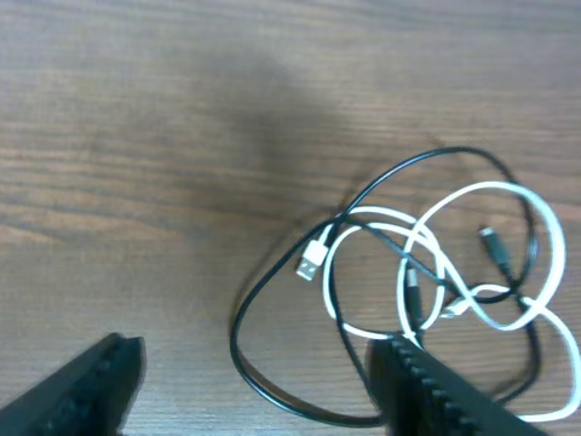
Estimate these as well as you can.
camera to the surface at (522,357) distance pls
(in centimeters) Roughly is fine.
I'd estimate 28 cm.

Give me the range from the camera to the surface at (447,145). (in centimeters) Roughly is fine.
It's 33 cm away.

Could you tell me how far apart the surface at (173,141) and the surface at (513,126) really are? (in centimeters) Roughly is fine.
They're about 28 cm apart.

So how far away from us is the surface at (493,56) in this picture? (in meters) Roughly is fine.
Roughly 0.37 m from the viewpoint.

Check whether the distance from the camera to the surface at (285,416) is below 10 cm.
no

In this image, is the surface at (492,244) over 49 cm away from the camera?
no

